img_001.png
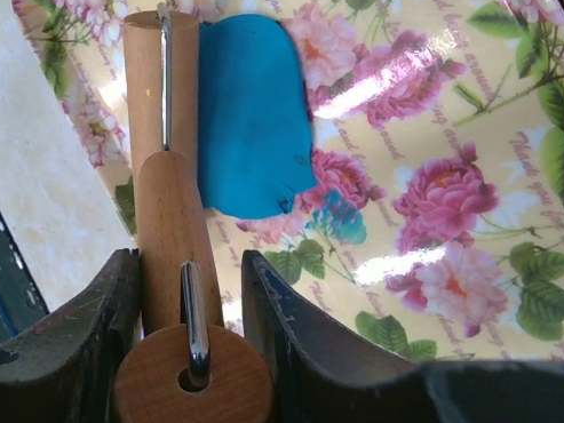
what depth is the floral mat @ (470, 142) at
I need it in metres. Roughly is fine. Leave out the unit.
0.18

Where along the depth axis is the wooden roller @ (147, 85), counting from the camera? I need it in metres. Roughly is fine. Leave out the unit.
0.19

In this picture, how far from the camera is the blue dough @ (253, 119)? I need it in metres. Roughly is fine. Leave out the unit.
0.22

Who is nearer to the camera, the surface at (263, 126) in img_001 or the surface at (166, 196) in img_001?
surface at (166, 196) in img_001

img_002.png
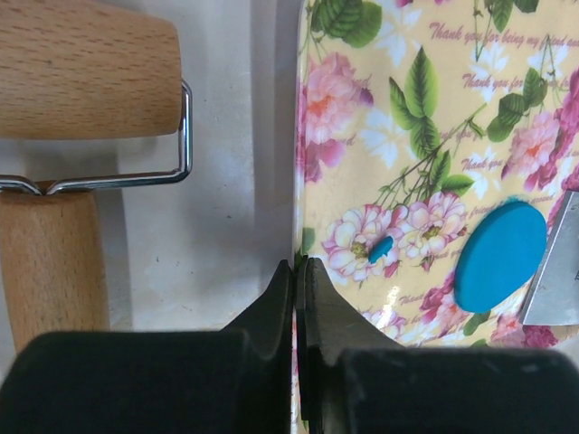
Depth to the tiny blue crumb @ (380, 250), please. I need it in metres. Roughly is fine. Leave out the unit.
0.16

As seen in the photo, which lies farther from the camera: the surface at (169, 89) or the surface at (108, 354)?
surface at (169, 89)

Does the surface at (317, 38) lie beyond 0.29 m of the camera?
nope

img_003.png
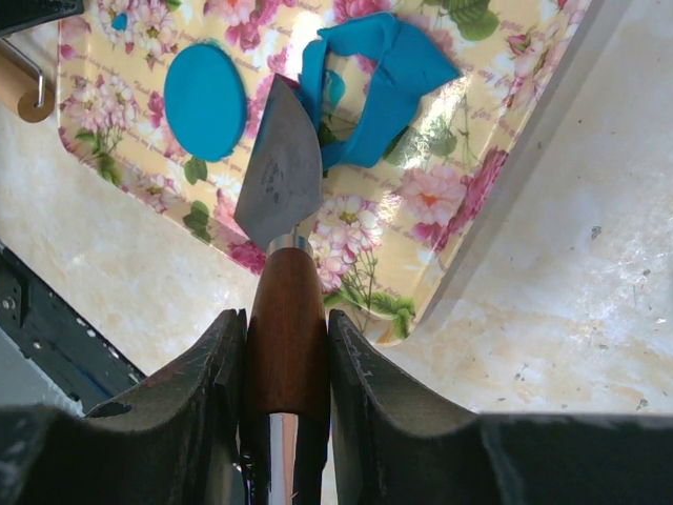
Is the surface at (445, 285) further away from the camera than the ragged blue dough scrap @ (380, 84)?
yep

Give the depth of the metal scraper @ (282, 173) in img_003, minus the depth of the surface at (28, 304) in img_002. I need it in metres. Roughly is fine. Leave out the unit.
0.14

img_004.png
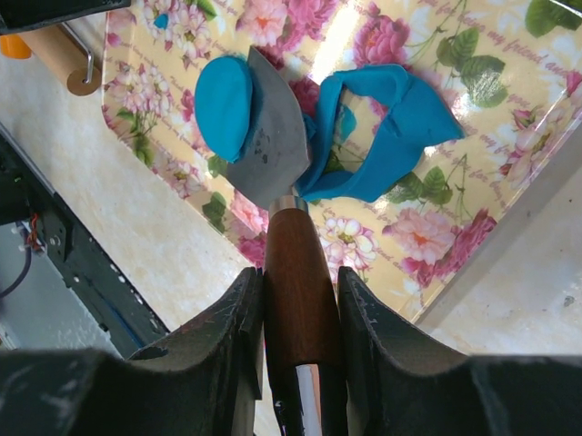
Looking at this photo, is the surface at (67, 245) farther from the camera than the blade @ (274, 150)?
yep

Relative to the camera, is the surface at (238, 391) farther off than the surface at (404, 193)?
nope

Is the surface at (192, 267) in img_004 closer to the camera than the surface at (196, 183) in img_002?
nope

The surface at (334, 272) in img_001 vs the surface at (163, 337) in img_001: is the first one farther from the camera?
yep

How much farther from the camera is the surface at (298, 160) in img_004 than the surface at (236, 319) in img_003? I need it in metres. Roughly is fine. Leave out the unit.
0.09

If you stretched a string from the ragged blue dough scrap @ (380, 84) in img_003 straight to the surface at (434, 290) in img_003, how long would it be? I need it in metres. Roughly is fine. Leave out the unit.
0.10

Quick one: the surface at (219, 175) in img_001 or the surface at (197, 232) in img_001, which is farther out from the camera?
surface at (219, 175) in img_001

